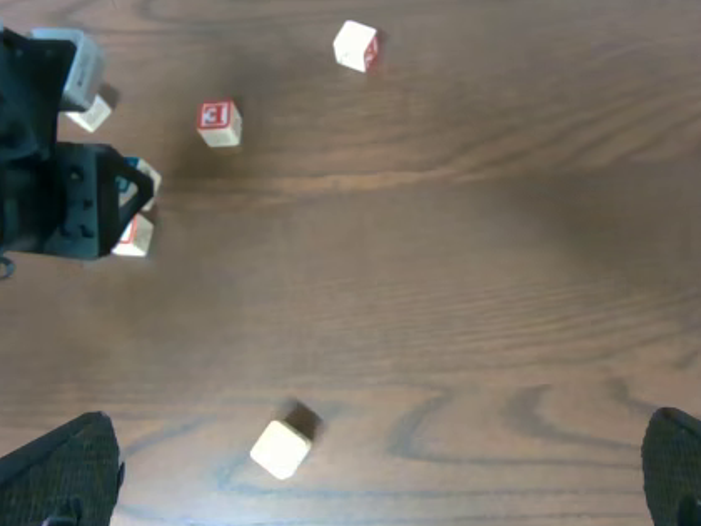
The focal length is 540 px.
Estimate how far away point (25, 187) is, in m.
0.28
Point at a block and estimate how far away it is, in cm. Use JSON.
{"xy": [356, 47], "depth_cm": 49.3}
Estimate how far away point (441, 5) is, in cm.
53.7
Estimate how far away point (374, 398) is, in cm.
42.4
